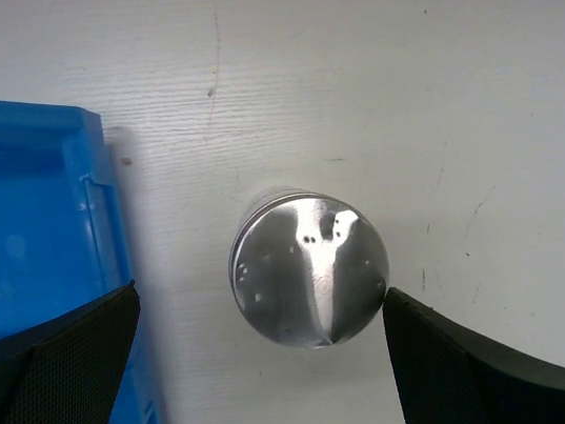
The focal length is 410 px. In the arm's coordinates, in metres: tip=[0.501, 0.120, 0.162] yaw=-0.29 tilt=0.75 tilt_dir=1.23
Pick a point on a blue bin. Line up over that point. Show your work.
Blue bin: pixel (32, 237)
Spot straight below the gripper: (259, 295)
Gap right in the image ≈ -0.156 m
Gap up in the image ≈ 0.007 m
Image right, in the arm's axes = (cos(yaw), sin(yaw)) = (cos(-0.29), sin(-0.29)) = (0.958, -0.286)
Image up, in the arm's axes = (-sin(yaw), cos(yaw)) = (0.286, 0.958)
Move = gap right × image right + gap up × image up = -0.156 × (0.958, -0.286) + 0.007 × (0.286, 0.958) = (-0.147, 0.051) m
Target = tip + move = (0.501, 0.120) + (-0.147, 0.051) = (0.354, 0.171) m
Length of the move = √((-0.147)² + 0.051²) = 0.156 m
Lined up already (within 0.02 m)? 0.156 ≥ 0.02, so no
